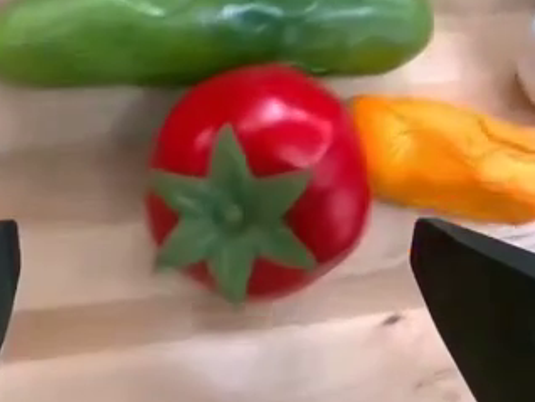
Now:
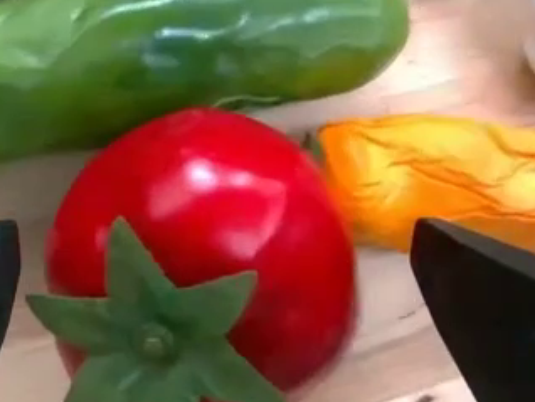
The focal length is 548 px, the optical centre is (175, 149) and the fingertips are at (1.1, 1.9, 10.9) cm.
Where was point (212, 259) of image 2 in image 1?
[281, 163]
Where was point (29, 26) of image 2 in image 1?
out of view
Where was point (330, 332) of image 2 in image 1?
[348, 233]
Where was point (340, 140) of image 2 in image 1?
[368, 108]
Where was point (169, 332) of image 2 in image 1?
[243, 208]
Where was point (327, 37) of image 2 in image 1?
[370, 30]
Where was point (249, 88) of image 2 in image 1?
[305, 58]
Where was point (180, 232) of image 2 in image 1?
[261, 142]
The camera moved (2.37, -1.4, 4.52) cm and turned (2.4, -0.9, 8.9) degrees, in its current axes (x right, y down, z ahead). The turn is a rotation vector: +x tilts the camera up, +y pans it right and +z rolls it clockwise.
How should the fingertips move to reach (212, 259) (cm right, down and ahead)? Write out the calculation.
In image 1: (281, 163)
Lens distortion: small
With the camera's turn undone = (281, 163) rotated by (-2.4, 0.9, -8.9) degrees = (293, 169)
Shift in y = 169 - 259 = -90 px
Pixels from centre = 169 - 149 = 20 px
Depth = (focal length * move down - pixels from centre * move ahead) / shift = (548 * (-1.4) - 20 * 4.52) / (-90) = (-767.2 - 90.4) / (-90) = -857.6 / (-90) = 9.5 cm
Right of the camera = (x - centre x) * depth / focal length = (212 - 175) * 9.5 / 548 = 0.6 cm
Down from the camera = (y - centre y) * depth / focal length = (259 - 149) * 9.5 / 548 = 1.9 cm
Offset = (right, down, depth) - fingertips = (0.6, 1.9, 9.5) - (1.1, 1.9, 10.9) = (-0.5, 0.0, -1.4) cm
If I closed now, would that point be between the fingertips? yes
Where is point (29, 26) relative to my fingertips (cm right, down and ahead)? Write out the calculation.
In image 1: out of view, so can't triangulate
Depth by eye: about 13.1 cm
Right of the camera = (x - centre x) * depth / focal length = (29 - 175) * 13.1 / 548 = -3.5 cm
Down from the camera = (y - centre y) * depth / focal length = (26 - 149) * 13.1 / 548 = -2.9 cm
Offset = (right, down, depth) - fingertips = (-3.5, -2.9, 13.1) - (1.1, 1.9, 10.9) = (-4.6, -4.8, 2.2) cm
If I closed now, would that point be between the fingertips? no
